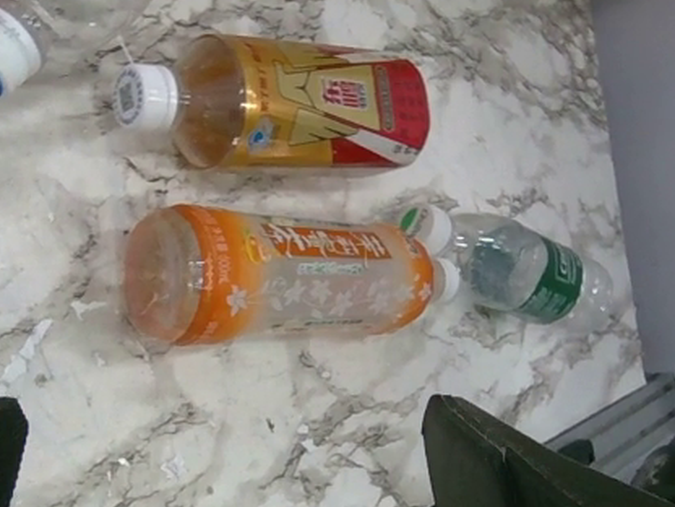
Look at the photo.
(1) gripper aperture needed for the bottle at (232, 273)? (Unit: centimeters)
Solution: It's about 5.5 cm across.
